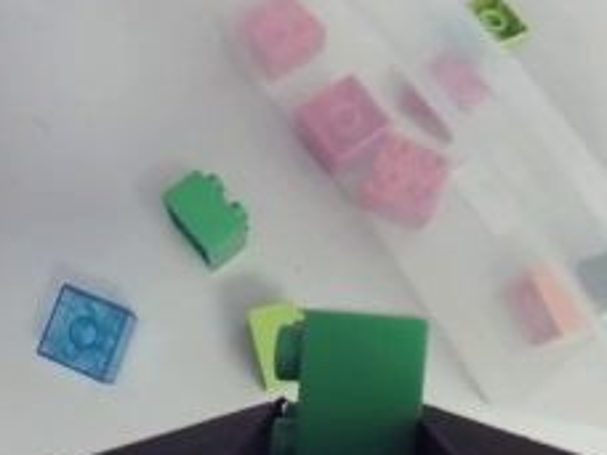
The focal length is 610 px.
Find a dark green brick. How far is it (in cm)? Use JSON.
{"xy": [358, 408], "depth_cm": 9.3}
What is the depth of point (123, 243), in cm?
26.0
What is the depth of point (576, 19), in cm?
33.5
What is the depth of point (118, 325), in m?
0.230
